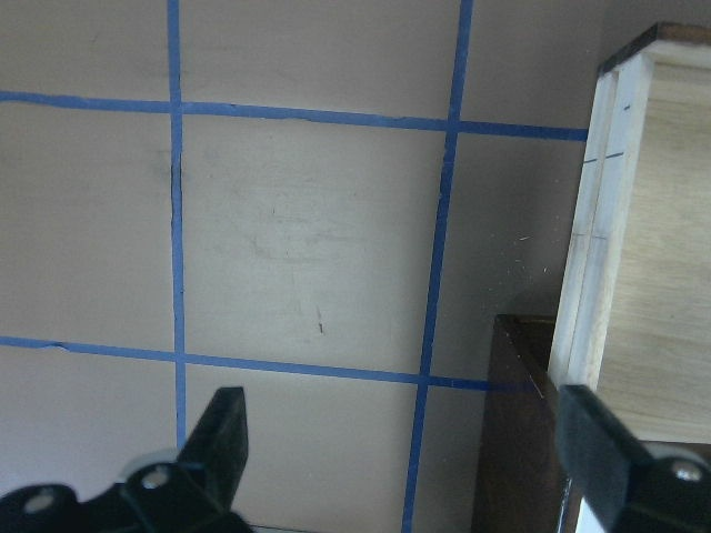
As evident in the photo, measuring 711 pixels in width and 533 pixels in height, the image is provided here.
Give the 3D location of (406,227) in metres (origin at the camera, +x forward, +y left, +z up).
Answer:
(0.464, -0.037, 0.034)

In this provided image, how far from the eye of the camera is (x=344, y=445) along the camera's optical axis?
0.522 m

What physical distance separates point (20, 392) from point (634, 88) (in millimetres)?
603

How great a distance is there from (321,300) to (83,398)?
0.883 ft

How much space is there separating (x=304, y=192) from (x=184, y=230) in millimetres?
118

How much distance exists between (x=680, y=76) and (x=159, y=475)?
0.339 metres

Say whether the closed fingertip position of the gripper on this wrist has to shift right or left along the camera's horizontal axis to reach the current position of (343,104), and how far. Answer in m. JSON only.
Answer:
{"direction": "left", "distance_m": 0.029}

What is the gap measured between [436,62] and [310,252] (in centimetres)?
19.5

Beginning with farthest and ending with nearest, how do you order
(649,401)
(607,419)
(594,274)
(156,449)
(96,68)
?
(156,449) → (96,68) → (649,401) → (594,274) → (607,419)

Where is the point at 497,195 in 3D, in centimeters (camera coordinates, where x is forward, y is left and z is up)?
(45.2, -11.6, 6.1)

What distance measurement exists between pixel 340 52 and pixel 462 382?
31.7 centimetres

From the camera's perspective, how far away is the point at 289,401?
1.685 feet

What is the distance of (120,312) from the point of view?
50.1cm

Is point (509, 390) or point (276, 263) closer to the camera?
point (509, 390)

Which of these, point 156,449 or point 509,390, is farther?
point 156,449

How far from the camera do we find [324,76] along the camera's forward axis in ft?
1.432

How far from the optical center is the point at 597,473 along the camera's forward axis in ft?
0.387

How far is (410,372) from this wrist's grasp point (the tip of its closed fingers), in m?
0.346

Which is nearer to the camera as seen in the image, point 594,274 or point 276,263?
point 594,274

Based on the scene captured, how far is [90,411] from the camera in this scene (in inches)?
20.88

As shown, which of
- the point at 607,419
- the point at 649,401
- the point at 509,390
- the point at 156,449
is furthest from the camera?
the point at 156,449

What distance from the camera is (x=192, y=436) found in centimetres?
11.6

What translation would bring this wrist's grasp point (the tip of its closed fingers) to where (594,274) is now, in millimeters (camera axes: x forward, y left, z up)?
(151, -126, 33)

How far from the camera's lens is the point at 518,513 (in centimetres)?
36.5

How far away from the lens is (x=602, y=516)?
0.114 meters

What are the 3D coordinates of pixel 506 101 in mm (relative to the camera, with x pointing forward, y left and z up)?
(433, -118, 137)

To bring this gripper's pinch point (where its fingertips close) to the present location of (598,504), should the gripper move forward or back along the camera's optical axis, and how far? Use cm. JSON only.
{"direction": "back", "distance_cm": 4.2}
